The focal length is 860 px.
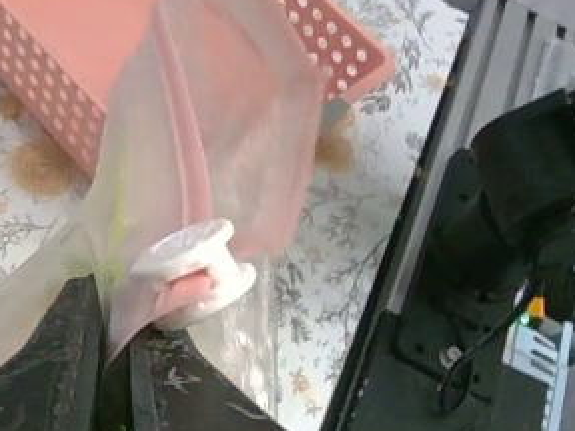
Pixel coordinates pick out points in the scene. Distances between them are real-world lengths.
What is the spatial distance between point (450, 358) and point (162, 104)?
0.46m

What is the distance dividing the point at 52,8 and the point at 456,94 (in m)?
0.34

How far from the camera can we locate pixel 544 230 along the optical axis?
529 mm

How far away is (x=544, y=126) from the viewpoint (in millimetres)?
529

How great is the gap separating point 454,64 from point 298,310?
32.4 cm

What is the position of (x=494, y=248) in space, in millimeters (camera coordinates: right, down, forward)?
(128, 21, 582)

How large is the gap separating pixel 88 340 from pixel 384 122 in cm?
60.1

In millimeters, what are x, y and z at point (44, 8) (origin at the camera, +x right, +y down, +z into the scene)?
(-185, -158, 629)

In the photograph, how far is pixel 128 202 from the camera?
0.14 meters

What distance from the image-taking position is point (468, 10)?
2.833ft

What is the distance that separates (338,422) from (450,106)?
1.007 ft

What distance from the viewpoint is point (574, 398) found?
61.9cm

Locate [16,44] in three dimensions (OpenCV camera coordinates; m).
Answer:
(-0.176, -0.112, 0.537)

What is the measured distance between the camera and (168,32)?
0.574 ft

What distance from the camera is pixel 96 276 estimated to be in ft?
0.44

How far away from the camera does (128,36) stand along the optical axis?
25.34 inches

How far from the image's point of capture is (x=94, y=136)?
20.68 inches
